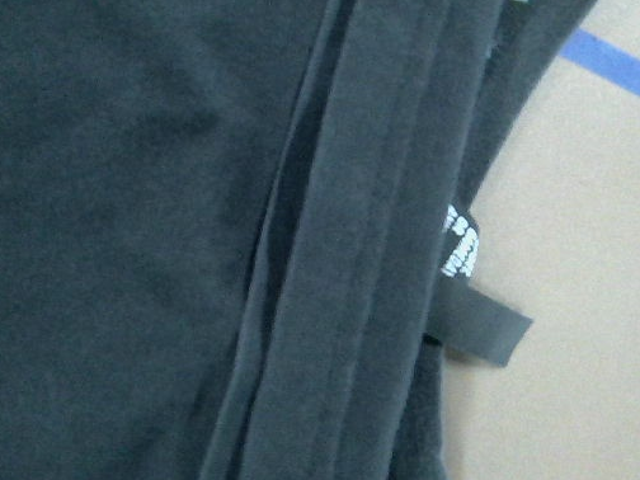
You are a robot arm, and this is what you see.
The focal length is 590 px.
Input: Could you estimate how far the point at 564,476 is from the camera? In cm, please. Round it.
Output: It's roughly 18 centimetres from the lens.
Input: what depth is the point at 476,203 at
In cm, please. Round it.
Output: It's roughly 17 centimetres from the lens.
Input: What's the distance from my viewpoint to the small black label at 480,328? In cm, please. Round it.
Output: 16 centimetres from the camera.
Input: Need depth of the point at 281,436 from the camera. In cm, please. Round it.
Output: The depth is 13 centimetres.
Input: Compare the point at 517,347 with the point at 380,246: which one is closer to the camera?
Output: The point at 380,246.
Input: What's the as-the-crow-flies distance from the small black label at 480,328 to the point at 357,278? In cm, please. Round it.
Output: My estimate is 4 centimetres.
